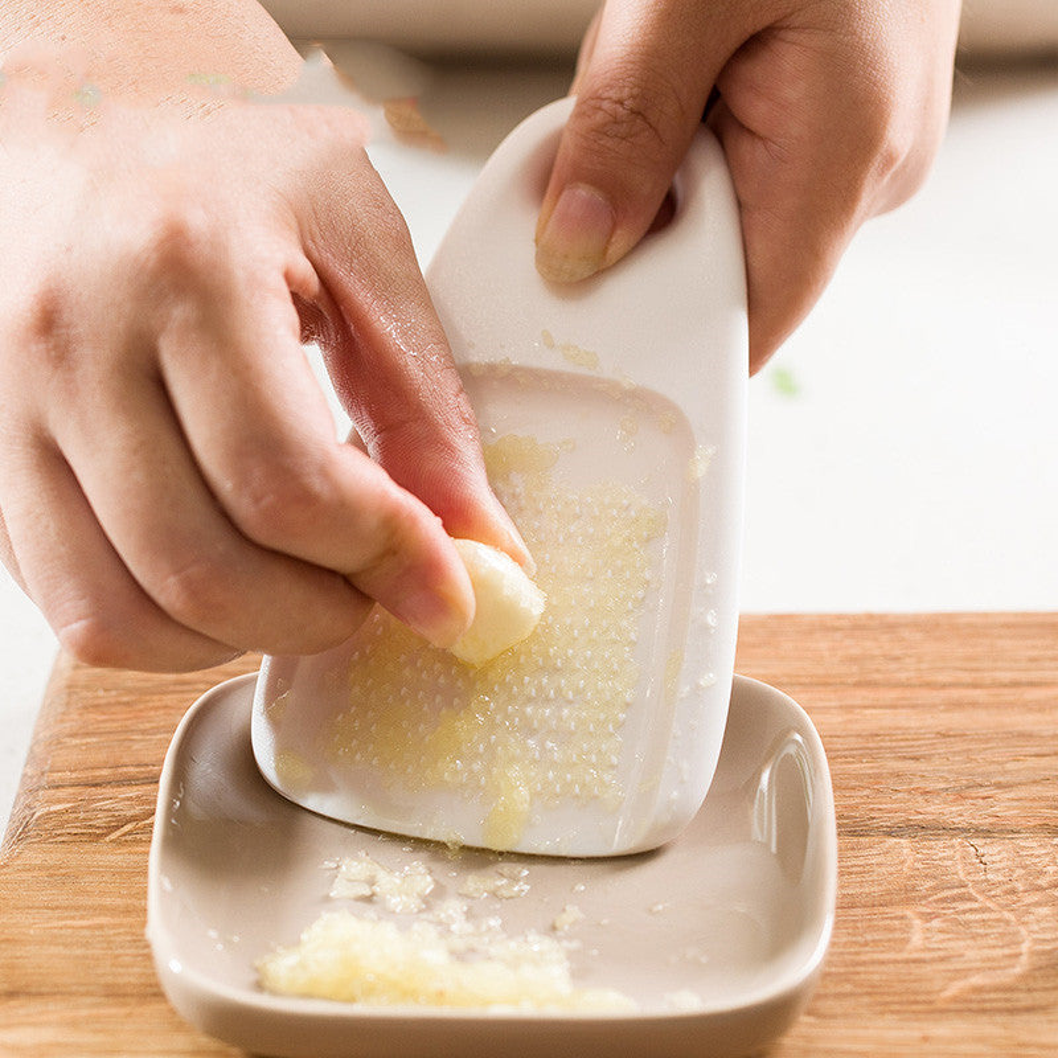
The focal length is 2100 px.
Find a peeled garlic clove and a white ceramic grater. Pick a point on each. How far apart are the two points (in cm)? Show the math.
Peeled garlic clove: at (496, 603), depth ≈ 36.1 cm
White ceramic grater: at (597, 439), depth ≈ 39.3 cm
Gap in the image plane ≈ 3.5 cm
Depth gap = 39.3 − 36.1 = 3.2 cm
Total distance = √(gap in the image plane² + depth gap²) = √(3.5² + 3.2²) = 4.7 cm
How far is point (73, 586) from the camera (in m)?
0.334
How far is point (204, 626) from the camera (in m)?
0.335
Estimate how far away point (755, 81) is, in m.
0.417
